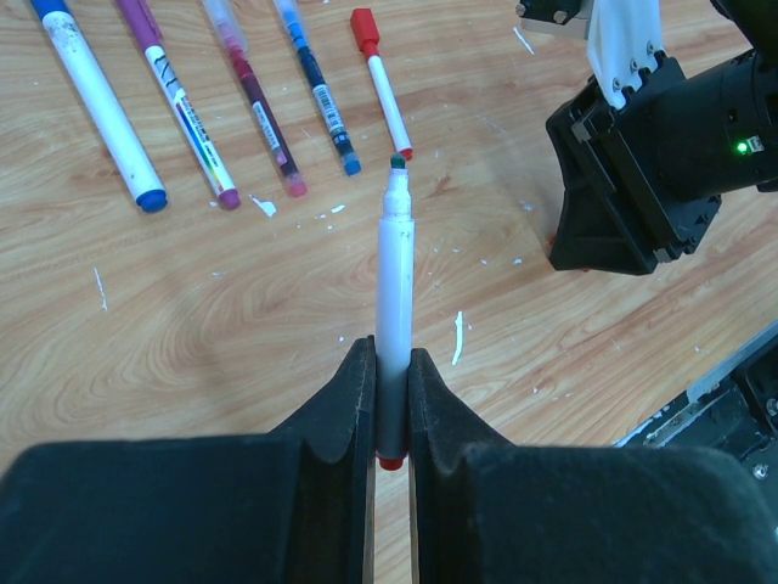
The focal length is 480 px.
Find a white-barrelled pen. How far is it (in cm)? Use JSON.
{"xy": [395, 225], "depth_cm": 11.3}
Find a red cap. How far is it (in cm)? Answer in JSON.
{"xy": [362, 23], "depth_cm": 30.8}
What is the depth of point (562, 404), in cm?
30.6
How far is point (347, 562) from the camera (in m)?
0.07
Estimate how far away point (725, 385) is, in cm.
36.1
